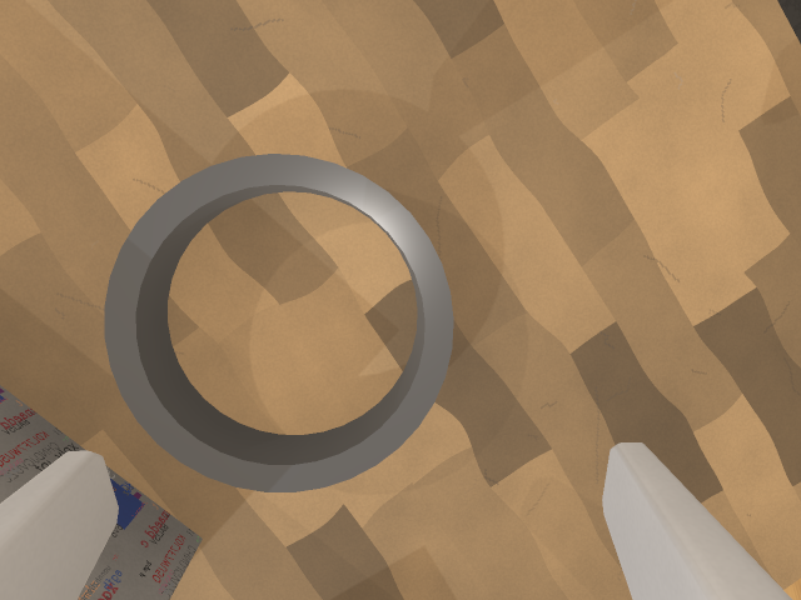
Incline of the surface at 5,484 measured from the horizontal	90 deg
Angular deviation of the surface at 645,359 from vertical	90 deg
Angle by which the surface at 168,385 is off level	90 deg
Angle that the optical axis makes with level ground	83 deg
